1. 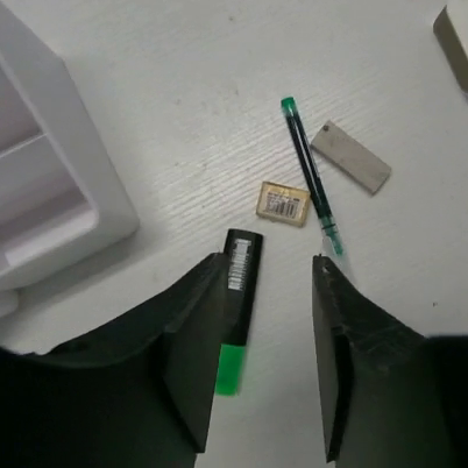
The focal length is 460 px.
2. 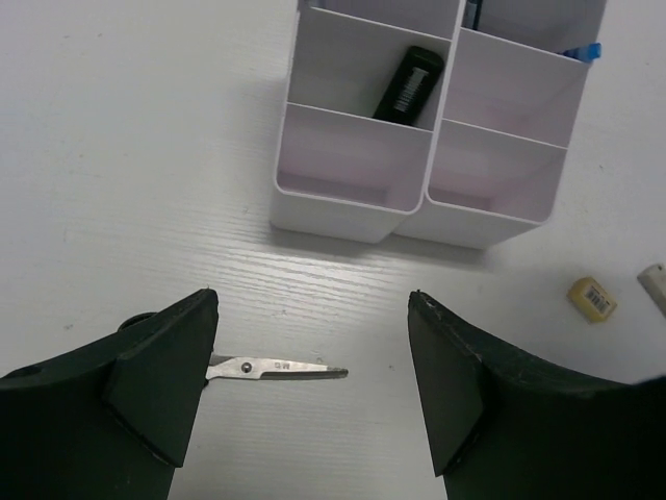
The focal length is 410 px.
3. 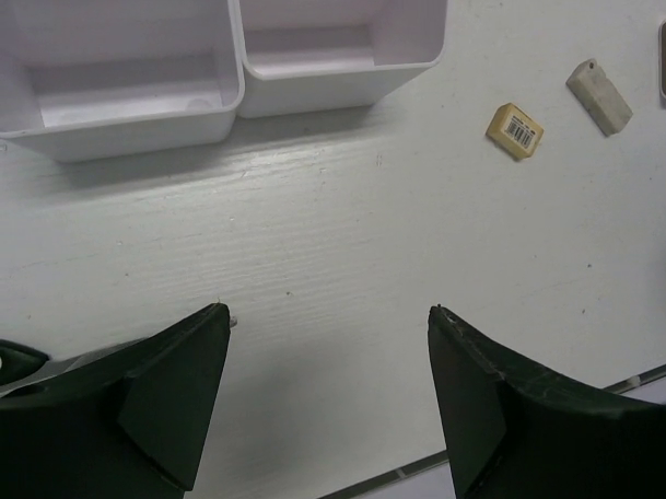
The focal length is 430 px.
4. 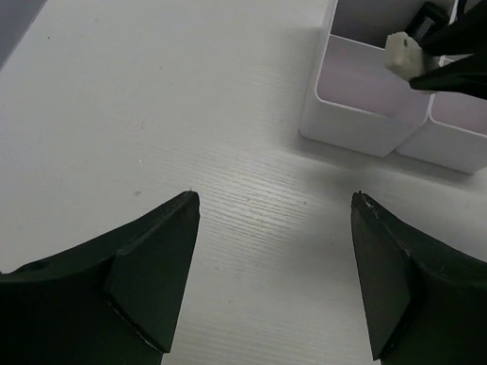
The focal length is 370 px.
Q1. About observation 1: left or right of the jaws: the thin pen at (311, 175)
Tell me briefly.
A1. Should be right.

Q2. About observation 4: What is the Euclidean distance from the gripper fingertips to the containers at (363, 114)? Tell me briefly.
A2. I estimate 0.167 meters.

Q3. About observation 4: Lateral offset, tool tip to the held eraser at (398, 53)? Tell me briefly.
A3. My estimate is 0.070 meters to the right.

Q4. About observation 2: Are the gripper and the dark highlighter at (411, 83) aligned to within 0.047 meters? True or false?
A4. False

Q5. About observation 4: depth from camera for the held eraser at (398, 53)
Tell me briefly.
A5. It's roughly 0.215 meters from the lens.

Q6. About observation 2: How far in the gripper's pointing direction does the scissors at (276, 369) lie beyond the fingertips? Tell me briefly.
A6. About 0.036 meters.

